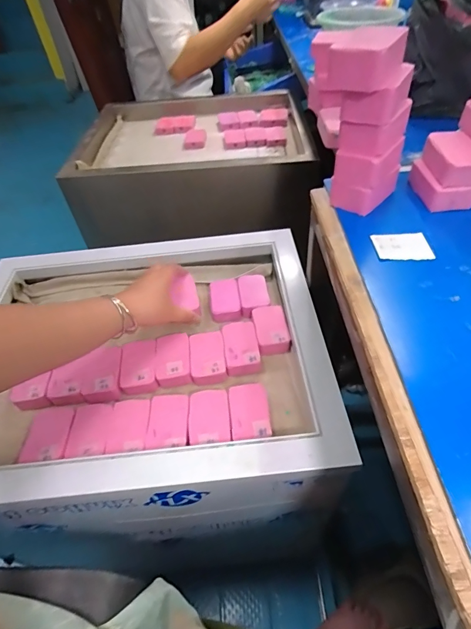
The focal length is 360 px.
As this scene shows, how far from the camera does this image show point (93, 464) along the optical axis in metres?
0.381

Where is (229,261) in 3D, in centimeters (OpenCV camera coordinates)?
(-1.0, -9.2, 63.0)

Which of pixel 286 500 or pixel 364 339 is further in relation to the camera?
pixel 286 500

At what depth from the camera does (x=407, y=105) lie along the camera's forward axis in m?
0.350

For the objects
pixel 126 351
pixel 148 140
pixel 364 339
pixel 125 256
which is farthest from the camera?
pixel 148 140

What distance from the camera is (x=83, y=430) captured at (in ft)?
1.394

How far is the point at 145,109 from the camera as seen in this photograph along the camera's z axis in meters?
0.941

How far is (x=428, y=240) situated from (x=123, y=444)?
0.386 m

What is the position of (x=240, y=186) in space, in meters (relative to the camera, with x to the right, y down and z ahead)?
(0.010, -0.254, 0.722)

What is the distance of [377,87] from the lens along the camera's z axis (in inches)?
11.89

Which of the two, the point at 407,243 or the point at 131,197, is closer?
the point at 407,243

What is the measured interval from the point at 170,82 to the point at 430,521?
1142mm

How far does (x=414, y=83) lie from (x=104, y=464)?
2.175ft

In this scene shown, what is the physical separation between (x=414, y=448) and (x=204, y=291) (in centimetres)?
42.7

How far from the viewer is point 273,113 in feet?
2.948

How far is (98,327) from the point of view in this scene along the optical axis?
0.416 meters

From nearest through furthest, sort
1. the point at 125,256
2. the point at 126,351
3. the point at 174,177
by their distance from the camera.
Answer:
1. the point at 126,351
2. the point at 125,256
3. the point at 174,177

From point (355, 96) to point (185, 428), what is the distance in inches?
14.71

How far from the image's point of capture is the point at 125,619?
0.322 meters

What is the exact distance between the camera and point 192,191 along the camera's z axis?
2.393 ft

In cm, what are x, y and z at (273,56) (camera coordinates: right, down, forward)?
(12.6, -84.7, 119.8)

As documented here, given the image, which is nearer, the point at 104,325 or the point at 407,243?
the point at 407,243

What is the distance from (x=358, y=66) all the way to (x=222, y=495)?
1.423 ft
